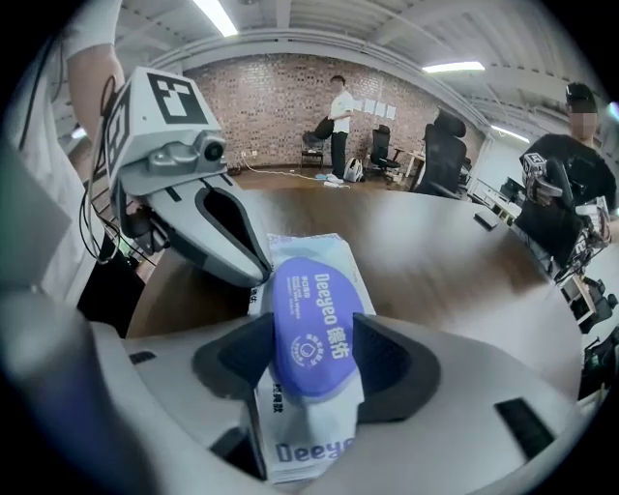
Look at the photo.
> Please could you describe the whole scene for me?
A package with a purple oval flap lies on a round brown table, between the jaws of a gripper, while another gripper with black and white square markers reaches in from the left. Behind the table is a room with a brick wall, black office chairs and ceiling lights. One person stands near the wall, another in dark clothes is on the right, and part of someone in white is visible on the left.
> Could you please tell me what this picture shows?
A wide-angle view from a gripper shows its jaws on either side of a white and purple Deeyeo package on a brown table, with a second gripper beside it and people in the room behind.
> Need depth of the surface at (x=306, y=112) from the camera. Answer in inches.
About 94.6 in.
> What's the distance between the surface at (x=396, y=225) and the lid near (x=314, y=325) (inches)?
About 9.6 in.
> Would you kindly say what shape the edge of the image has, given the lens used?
Rounded, with dark corners
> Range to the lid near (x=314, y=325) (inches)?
About 4.6 in.
